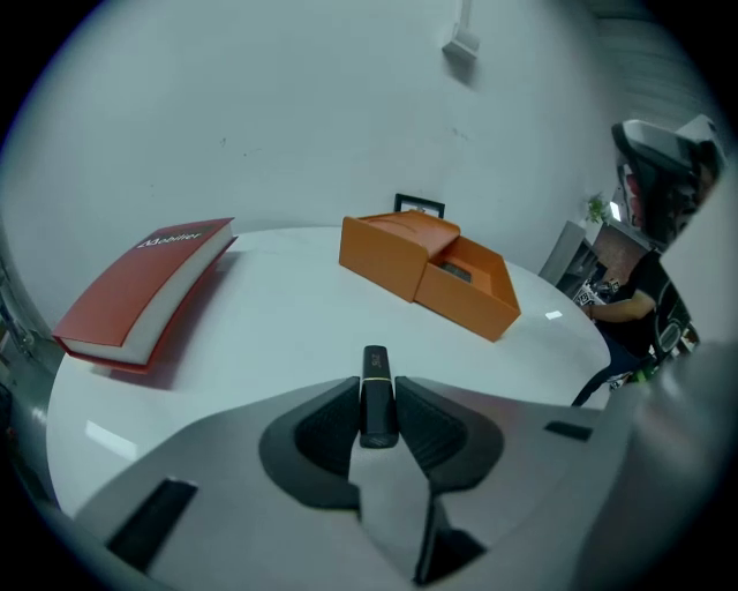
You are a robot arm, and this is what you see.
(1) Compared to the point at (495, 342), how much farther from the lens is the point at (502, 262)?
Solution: About 4.6 inches further away.
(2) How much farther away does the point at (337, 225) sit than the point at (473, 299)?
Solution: My estimate is 9.8 inches.
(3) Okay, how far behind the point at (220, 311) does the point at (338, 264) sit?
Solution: 4.7 inches.
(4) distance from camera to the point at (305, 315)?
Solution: 7.6 inches, roughly.
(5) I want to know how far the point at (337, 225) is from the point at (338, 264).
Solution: Close to 8.1 inches.
